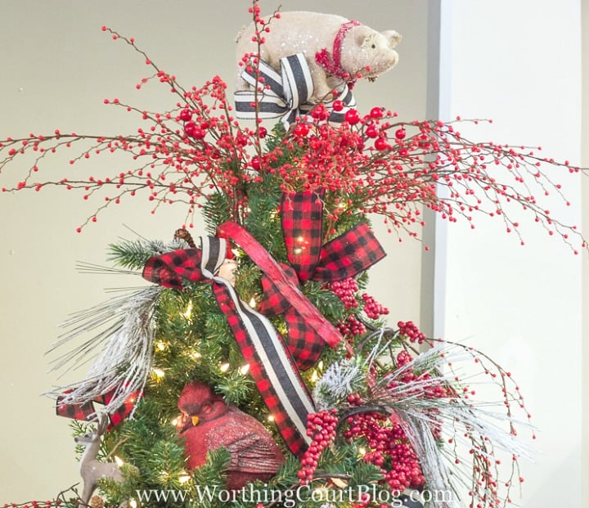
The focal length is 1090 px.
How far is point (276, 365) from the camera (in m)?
1.722
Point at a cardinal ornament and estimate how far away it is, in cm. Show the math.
Location: (227, 434)
Edges: (179, 397), (273, 474)
Span in the image = √((273 − 179)² + (474 − 397)²) = 122 px
Physical span ≈ 19.1 cm
Distance = focal length × physical span / span in the image = 1090 × 19.1 / 122 = 170.6 cm
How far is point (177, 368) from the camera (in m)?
1.789
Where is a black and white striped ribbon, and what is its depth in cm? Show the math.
Location: (263, 343)
Edges: (204, 236), (308, 442)
Span in the image = √((308 − 204)² + (442 − 236)²) = 231 px
Physical span ≈ 36.5 cm
Distance = focal length × physical span / span in the image = 1090 × 36.5 / 231 = 172.2 cm
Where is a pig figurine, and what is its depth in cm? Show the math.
Location: (322, 48)
Edges: (237, 42), (397, 55)
Span in the image = √((397 − 237)² + (55 − 42)²) = 161 px
Physical span ≈ 30.2 cm
Distance = focal length × physical span / span in the image = 1090 × 30.2 / 161 = 204.5 cm
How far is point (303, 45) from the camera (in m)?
2.056
